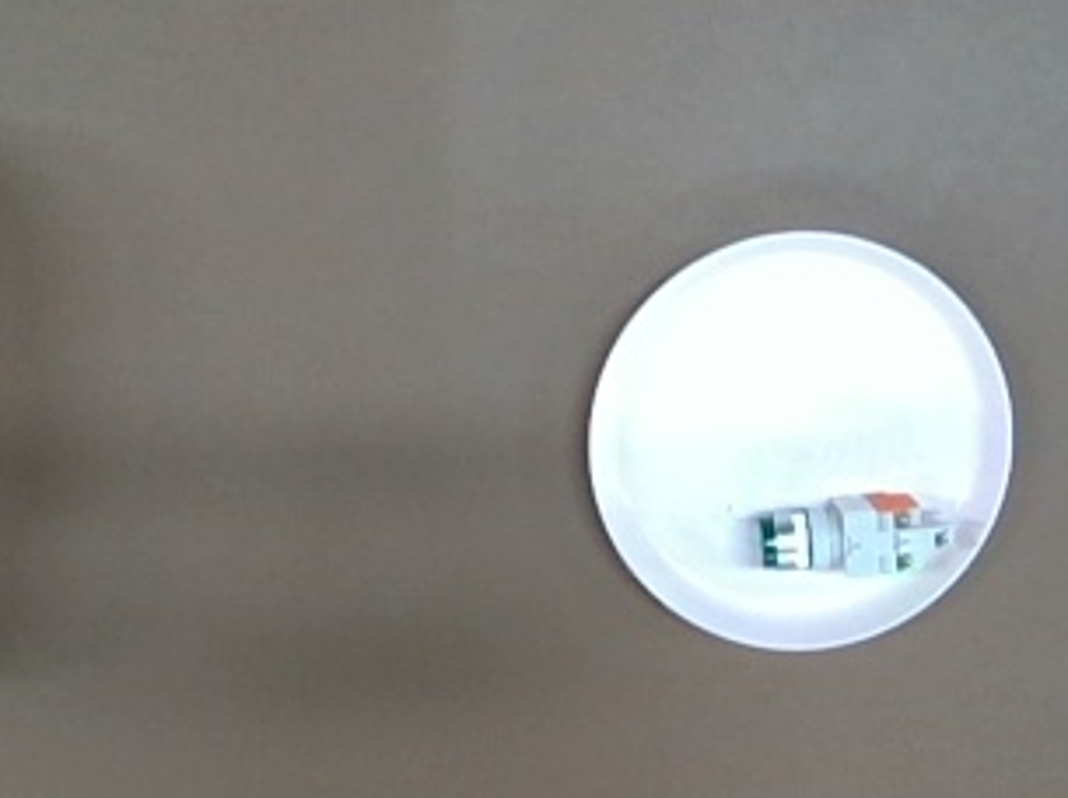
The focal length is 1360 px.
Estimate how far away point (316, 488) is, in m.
0.619
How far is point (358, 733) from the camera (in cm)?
63.7
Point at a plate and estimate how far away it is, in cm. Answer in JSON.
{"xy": [800, 369], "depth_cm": 60.1}
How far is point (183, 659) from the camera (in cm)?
63.4
